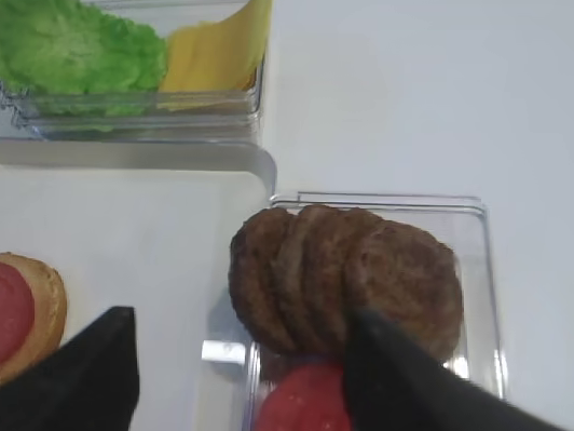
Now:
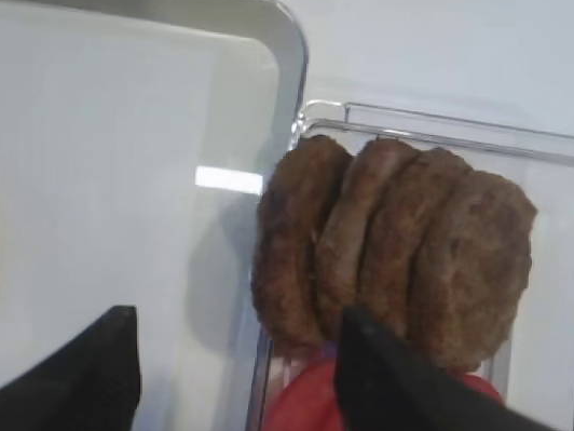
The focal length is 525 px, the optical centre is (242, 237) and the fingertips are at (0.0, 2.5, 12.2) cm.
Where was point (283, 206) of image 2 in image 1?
[243, 240]
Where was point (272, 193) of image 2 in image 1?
[238, 235]
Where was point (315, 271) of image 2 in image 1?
[275, 285]
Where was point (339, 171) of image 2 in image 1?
[287, 224]
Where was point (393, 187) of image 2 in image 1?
[318, 226]
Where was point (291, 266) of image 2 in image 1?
[254, 277]
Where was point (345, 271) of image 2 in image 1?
[293, 281]
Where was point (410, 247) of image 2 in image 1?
[336, 263]
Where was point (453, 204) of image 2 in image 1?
[365, 236]
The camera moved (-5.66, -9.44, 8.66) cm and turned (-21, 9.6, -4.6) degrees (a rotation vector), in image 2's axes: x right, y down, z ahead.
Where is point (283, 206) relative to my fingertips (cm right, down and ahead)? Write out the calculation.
Match in image 1: (243, 240)
Lens distortion: small
Corrected for the turn = (243, 240) rotated by (21, -9.6, 4.6) degrees = (158, 33)
Shift in y = 33 - 206 = -173 px
Pixels from centre = 33 - 237 = -204 px
Depth = (focal length × move down - pixels from centre × move ahead) / shift = (525 × (-9.44) - (-204) × 8.66) / (-173) = (-4956 - (-1766.64)) / (-173) = -3189.36 / (-173) = 18.4 cm
Right of the camera = (x - centre x) × depth / focal length = (283 - 242) × 18.4 / 525 = 1.4 cm
Down from the camera = (y - centre y) × depth / focal length = (206 - 237) × 18.4 / 525 = -1.1 cm
Offset = (right, down, depth) - fingertips = (1.4, -1.1, 18.4) - (0.0, 2.5, 12.2) = (1.4, -3.6, 6.2) cm
Between the fingers? no
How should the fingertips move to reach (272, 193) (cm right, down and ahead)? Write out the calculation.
Match in image 1: (238, 235)
Lens distortion: small
Corrected for the turn = (238, 235) rotated by (21, -9.6, 4.6) degrees = (153, 27)
Shift in y = 27 - 193 = -166 px
Pixels from centre = 27 - 237 = -210 px
Depth = (focal length × move down - pixels from centre × move ahead) / shift = (525 × (-9.44) - (-210) × 8.66) / (-166) = (-4956 - (-1818.6)) / (-166) = -3137.4 / (-166) = 18.9 cm
Right of the camera = (x - centre x) × depth / focal length = (272 - 242) × 18.9 / 525 = 1.1 cm
Down from the camera = (y - centre y) × depth / focal length = (193 - 237) × 18.9 / 525 = -1.6 cm
Offset = (right, down, depth) - fingertips = (1.1, -1.6, 18.9) - (0.0, 2.5, 12.2) = (1.1, -4.1, 6.7) cm
Between the fingers? no
